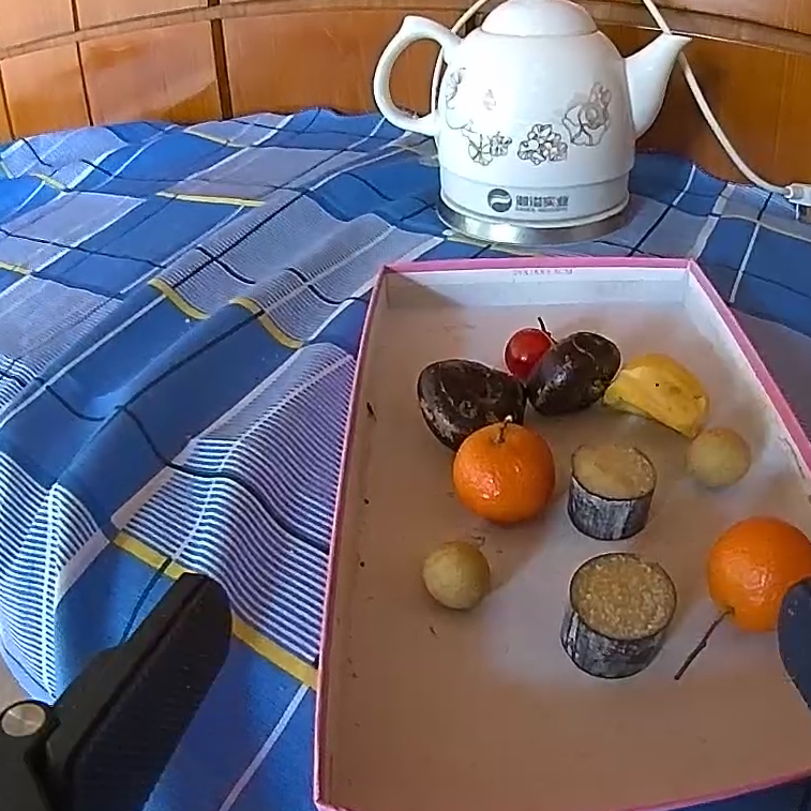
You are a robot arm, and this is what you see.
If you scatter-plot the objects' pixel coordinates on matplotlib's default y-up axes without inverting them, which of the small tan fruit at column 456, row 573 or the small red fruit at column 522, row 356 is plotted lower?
the small red fruit
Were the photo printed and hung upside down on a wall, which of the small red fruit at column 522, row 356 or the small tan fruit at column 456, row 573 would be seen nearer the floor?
the small red fruit
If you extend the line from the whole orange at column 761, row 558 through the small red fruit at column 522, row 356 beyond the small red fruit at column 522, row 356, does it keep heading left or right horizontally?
left
